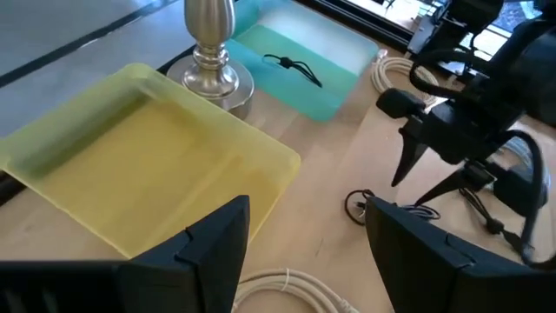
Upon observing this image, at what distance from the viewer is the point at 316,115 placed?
1.480 ft

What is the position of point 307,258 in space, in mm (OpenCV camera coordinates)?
(32, 117, 330)

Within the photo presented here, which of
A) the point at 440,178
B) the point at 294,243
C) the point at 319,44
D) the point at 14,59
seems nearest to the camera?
the point at 294,243

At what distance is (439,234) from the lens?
0.073 metres

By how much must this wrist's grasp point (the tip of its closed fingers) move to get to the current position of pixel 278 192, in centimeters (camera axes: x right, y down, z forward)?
(-1.3, 2.4, 26.0)

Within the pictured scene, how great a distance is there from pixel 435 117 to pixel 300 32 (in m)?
0.387

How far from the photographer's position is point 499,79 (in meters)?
0.253

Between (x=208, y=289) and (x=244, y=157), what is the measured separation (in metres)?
0.322

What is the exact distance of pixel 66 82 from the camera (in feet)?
4.744

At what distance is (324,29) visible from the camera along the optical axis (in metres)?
0.538

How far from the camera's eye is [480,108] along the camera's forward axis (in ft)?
0.872

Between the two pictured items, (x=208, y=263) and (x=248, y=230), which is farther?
(x=248, y=230)

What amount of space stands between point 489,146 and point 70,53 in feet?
6.519

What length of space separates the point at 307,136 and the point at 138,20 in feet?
6.366

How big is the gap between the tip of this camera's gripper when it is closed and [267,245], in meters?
0.235

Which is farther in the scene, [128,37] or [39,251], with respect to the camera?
[128,37]

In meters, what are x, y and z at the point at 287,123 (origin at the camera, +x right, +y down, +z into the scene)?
(0.012, -0.057, 0.443)

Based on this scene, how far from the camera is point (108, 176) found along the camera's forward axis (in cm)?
33.6

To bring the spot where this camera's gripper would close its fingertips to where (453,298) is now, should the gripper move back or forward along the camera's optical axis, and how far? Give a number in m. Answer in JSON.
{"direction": "back", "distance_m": 0.051}

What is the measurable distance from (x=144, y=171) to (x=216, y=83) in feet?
0.499

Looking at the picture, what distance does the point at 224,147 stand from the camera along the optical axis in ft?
1.277

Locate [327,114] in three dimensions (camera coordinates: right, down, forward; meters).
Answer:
(0.074, -0.070, 0.440)

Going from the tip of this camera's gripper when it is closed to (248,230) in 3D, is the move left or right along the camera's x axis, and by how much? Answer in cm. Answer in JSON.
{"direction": "left", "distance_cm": 2.2}

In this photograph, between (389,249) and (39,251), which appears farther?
(39,251)

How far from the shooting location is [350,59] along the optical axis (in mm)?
548

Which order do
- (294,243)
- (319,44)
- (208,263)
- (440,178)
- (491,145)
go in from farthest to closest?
(319,44), (440,178), (294,243), (491,145), (208,263)

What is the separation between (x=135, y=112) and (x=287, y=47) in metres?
0.315
